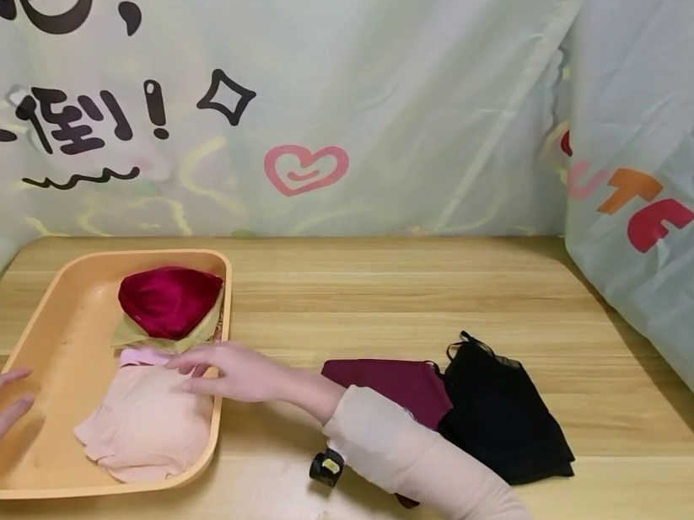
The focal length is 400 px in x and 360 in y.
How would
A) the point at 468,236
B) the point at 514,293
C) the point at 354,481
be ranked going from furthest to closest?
the point at 468,236 → the point at 514,293 → the point at 354,481

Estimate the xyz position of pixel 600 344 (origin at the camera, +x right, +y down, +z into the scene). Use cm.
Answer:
(34.9, 13.1, 59.9)

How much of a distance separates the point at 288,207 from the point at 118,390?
38.3cm

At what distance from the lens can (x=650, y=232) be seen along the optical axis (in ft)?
1.876

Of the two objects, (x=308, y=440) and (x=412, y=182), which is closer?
(x=308, y=440)

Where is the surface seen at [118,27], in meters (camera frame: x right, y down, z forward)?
(-0.234, -0.265, 0.382)

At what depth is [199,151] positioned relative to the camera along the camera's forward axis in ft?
1.738

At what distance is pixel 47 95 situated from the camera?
1.421 feet

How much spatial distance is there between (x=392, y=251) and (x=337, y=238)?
102mm

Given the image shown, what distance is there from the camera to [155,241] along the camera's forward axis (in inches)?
27.01

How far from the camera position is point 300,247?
27.76 inches

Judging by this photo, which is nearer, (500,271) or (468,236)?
(500,271)

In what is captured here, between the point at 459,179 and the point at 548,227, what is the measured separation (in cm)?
21.8

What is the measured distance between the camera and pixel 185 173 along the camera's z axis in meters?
0.559

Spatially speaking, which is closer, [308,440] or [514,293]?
[308,440]

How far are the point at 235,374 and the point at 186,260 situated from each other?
28.9 cm

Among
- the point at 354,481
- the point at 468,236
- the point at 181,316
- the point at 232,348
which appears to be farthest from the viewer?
the point at 468,236

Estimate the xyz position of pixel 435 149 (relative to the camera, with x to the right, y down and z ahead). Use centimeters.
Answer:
(12.3, -17.2, 57.8)

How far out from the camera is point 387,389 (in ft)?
1.555

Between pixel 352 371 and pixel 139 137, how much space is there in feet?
1.427

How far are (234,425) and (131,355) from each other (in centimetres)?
17.0

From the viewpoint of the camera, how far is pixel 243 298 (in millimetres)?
595

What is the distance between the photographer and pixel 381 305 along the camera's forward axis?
607 mm
